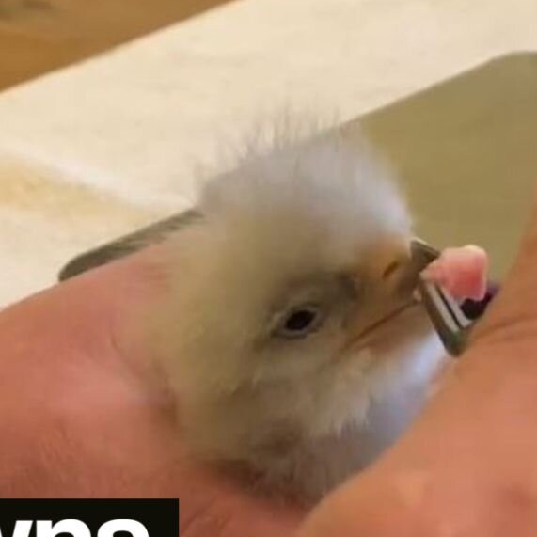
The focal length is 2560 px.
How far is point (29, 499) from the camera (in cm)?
51.7
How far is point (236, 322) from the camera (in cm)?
50.5
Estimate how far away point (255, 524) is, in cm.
50.2
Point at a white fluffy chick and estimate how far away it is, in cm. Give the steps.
Location: (292, 315)
Opposite edges: (286, 142), (300, 499)
Size in the image = sqrt((300 - 286)^2 + (499 - 142)^2) = 357 px
Physical size: about 7.1 cm
Depth = focal length * physical size / size in the image = 2560 * 7.1 / 357 = 50.9 cm
